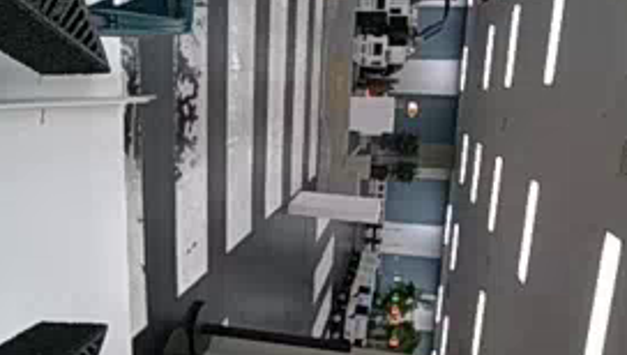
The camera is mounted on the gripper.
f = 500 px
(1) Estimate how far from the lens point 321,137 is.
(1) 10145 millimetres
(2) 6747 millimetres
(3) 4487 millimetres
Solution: (2)
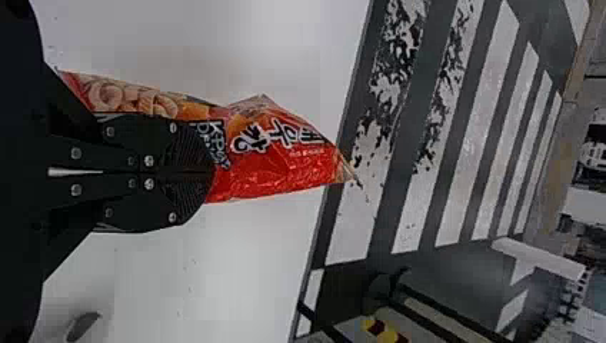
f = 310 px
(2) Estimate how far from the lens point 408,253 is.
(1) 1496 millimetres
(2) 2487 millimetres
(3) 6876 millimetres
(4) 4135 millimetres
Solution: (2)
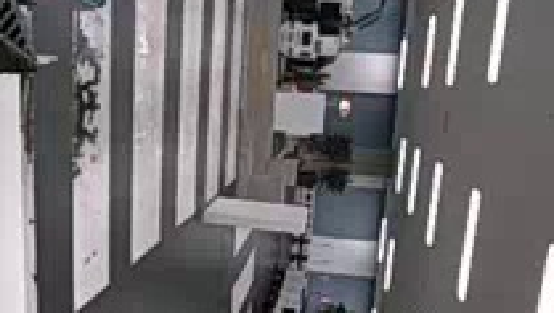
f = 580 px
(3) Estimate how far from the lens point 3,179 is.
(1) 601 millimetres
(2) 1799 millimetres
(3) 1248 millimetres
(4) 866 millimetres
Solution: (1)
